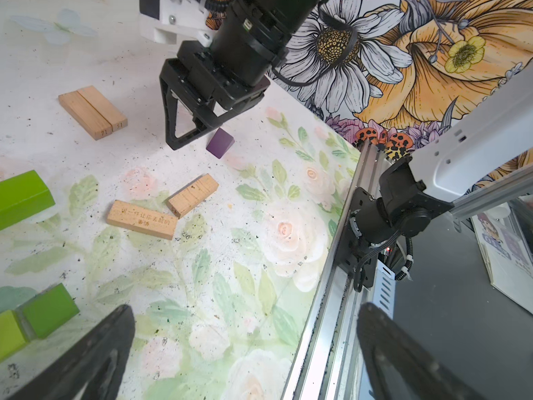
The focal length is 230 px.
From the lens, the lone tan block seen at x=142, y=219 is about 11 in away.
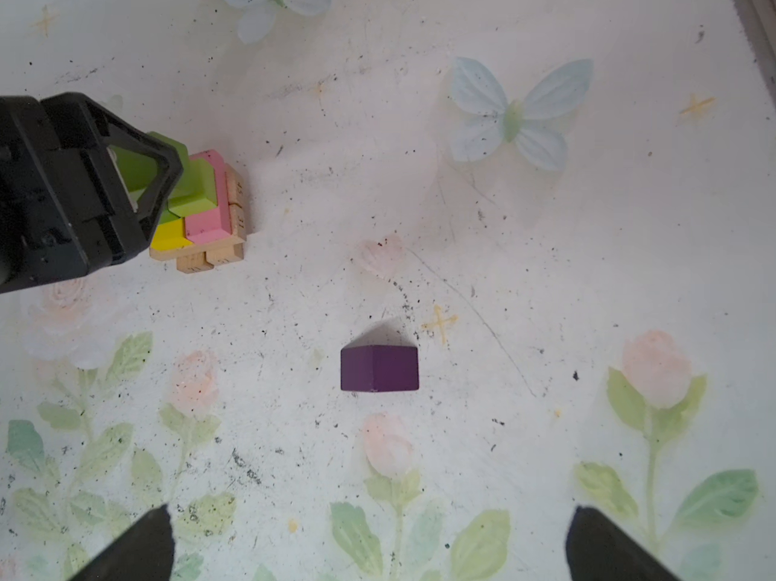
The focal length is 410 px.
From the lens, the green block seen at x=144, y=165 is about 9 in away.
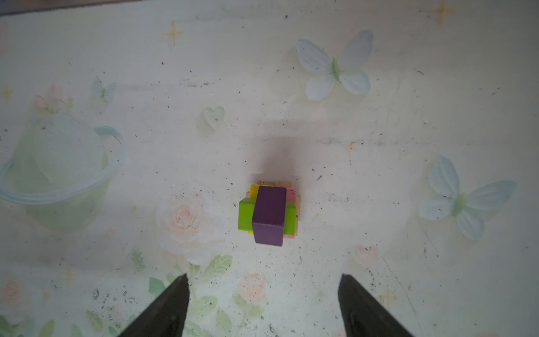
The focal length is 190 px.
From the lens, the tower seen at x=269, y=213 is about 7 in away.
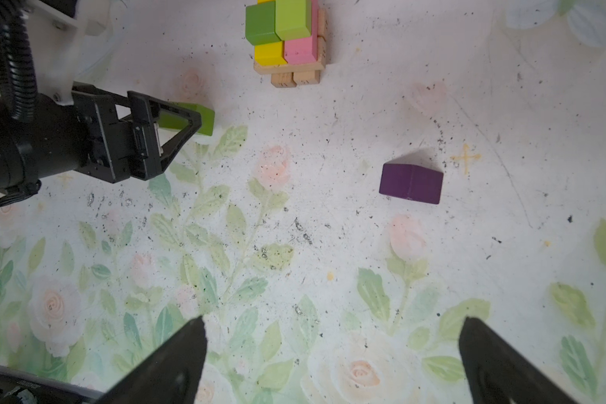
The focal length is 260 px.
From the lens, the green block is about 12 in away.
